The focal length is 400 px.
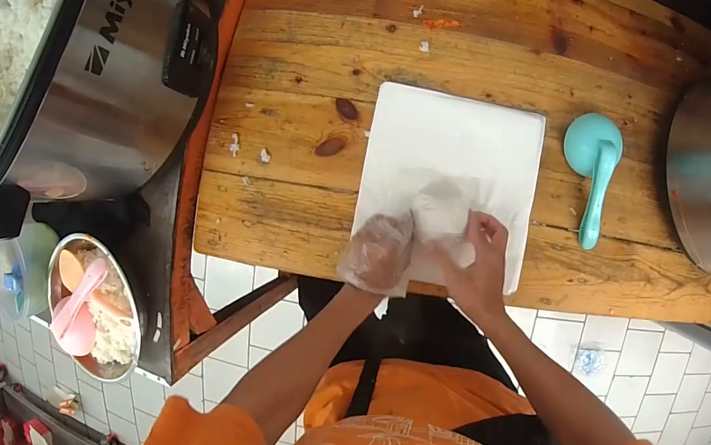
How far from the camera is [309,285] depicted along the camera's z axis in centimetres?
114.9

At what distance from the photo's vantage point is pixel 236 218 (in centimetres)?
60.3

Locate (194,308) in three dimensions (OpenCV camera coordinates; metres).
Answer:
(-0.287, 0.145, 0.646)

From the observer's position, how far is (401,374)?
53.1cm

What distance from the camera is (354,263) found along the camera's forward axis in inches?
19.51

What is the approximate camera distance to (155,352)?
569 millimetres

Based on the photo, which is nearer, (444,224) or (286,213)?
(444,224)

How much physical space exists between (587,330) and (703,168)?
1069 mm

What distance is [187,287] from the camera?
0.621 metres

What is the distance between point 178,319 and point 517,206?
0.567m

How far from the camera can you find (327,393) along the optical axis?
53.4 centimetres

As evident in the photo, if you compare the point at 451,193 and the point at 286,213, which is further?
the point at 286,213

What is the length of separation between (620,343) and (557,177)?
108.2 centimetres

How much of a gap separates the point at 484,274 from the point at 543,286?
0.176 m

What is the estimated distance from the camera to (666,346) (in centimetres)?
118.8

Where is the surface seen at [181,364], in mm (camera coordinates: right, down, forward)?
(-310, 235, 608)

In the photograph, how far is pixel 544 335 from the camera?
129.4cm

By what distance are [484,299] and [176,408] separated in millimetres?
366

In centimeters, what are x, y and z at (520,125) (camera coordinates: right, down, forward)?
(24.2, -14.7, 54.7)

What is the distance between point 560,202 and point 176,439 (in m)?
0.599
